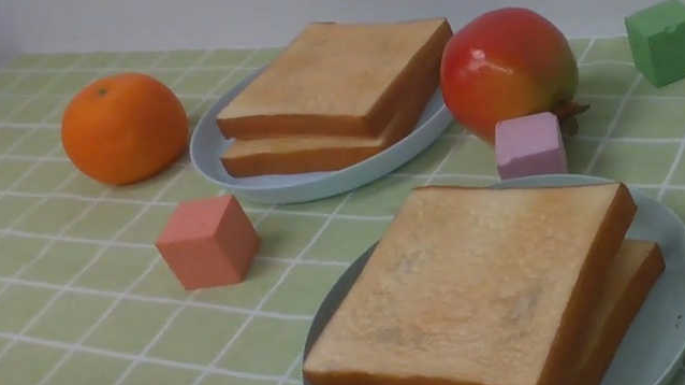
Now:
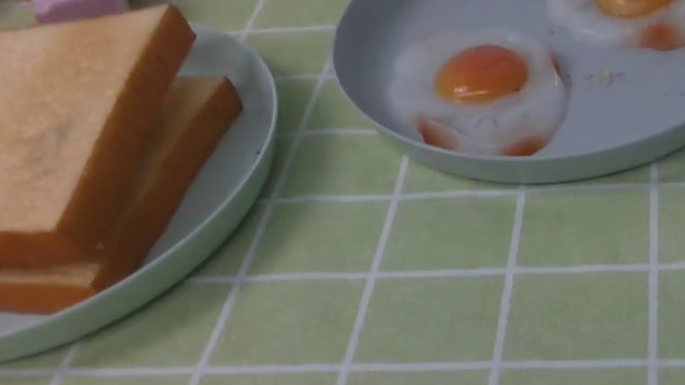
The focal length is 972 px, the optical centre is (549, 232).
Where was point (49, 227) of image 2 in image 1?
out of view
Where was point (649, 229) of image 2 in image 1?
out of view
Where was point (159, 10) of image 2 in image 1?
[611, 188]
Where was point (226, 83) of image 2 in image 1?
[655, 248]
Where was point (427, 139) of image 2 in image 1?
out of view
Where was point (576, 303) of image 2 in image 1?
out of view
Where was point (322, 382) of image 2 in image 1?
out of view
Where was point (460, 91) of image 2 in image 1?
out of view
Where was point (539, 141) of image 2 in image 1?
out of view
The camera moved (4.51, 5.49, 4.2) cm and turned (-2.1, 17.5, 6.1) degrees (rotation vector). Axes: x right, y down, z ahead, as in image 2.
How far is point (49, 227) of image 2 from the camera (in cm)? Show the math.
Match in image 1: out of view, so can't triangulate
Depth by eye ≈ 31.0 cm
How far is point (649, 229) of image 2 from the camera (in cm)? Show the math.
Match in image 1: out of view, so can't triangulate
Depth by eye ≈ 33.7 cm
